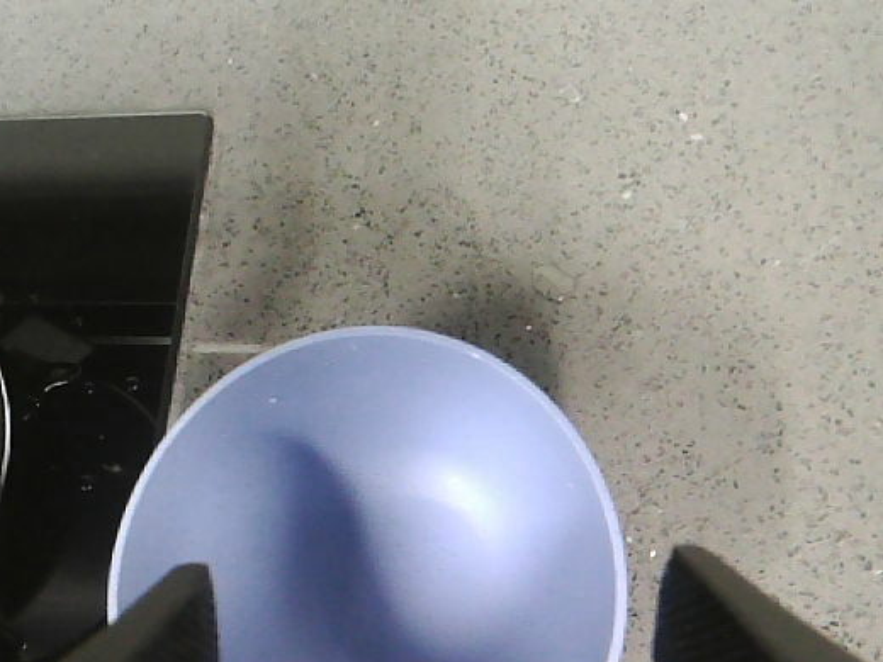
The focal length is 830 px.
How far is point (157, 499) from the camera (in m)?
0.26
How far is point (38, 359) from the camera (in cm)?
35.1
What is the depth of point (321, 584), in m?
0.30
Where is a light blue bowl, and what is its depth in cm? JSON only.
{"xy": [394, 510], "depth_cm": 30.3}
